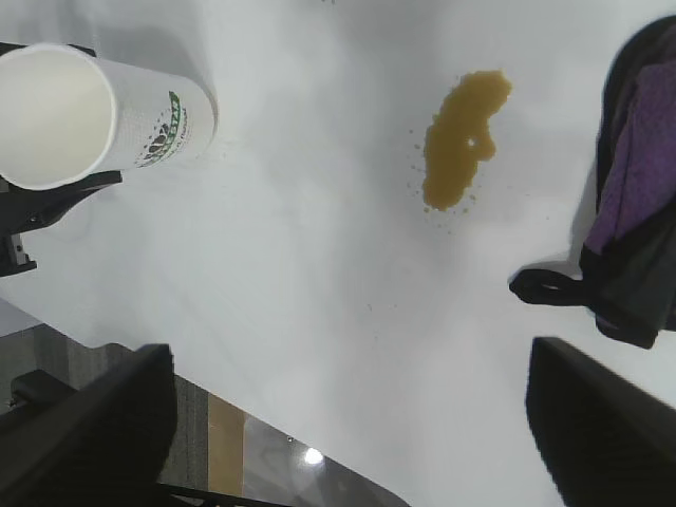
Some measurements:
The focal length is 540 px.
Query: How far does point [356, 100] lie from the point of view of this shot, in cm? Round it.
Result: 32 cm
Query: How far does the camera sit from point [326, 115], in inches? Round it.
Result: 13 in
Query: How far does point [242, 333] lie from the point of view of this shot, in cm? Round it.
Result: 40 cm
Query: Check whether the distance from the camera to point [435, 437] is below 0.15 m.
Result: no
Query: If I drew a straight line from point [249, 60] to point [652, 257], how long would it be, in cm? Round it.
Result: 26 cm
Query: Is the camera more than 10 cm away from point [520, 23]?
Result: yes
